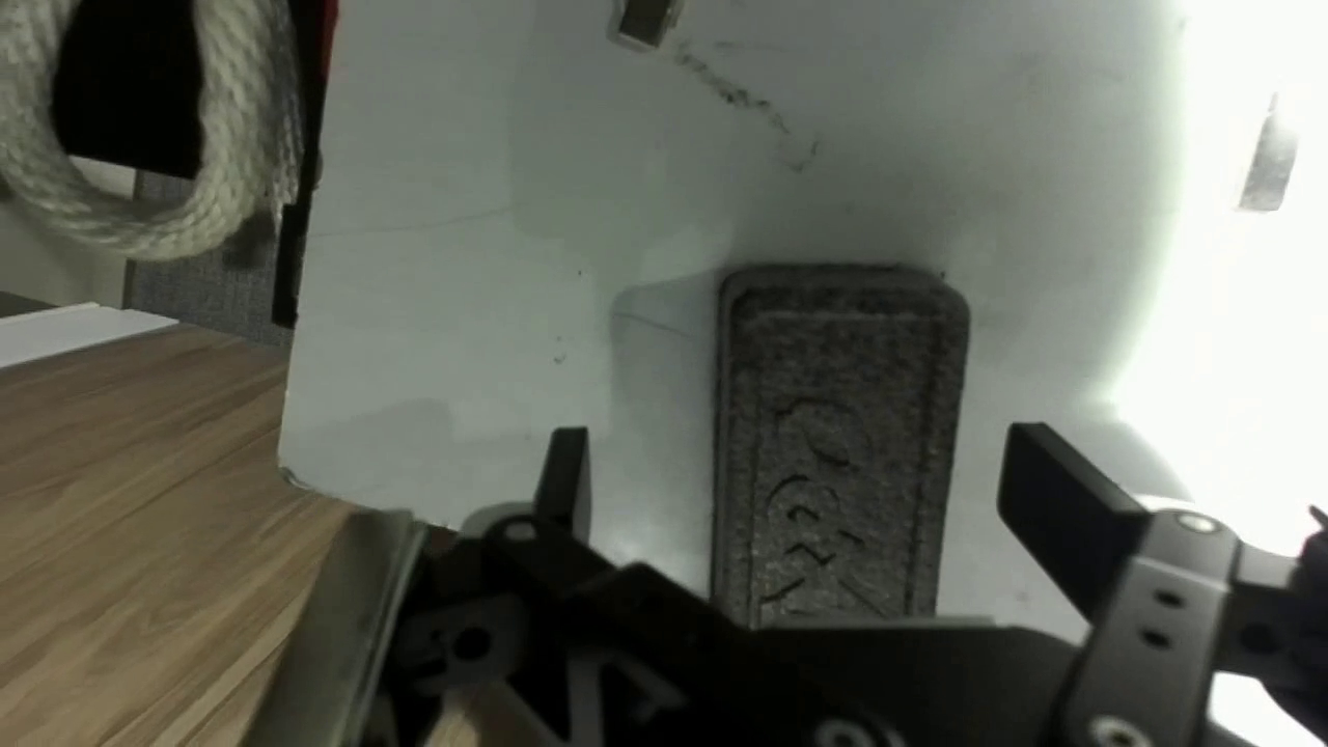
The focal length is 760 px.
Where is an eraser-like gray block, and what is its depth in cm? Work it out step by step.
Position in the image: (841, 335)
Endpoints: (716, 444), (952, 451)
Span in the image = √((952 − 716)² + (451 − 444)²) = 236 px
Physical span ≈ 5.3 cm
Depth = focal length × physical span / span in the image = 760 × 5.3 / 236 = 17.1 cm
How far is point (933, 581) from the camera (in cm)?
18.2
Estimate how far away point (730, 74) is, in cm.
17.4
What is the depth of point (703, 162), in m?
0.179
